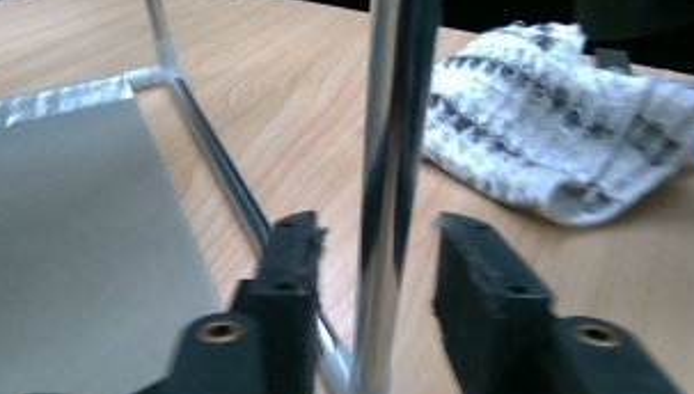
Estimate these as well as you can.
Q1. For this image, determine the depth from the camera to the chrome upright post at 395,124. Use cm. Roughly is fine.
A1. 8 cm

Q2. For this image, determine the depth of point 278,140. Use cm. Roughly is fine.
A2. 27 cm

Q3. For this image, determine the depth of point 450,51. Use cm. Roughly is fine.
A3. 36 cm

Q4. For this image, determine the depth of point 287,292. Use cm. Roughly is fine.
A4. 8 cm

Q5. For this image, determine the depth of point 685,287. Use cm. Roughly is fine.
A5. 19 cm

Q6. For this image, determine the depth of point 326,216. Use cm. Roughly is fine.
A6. 22 cm

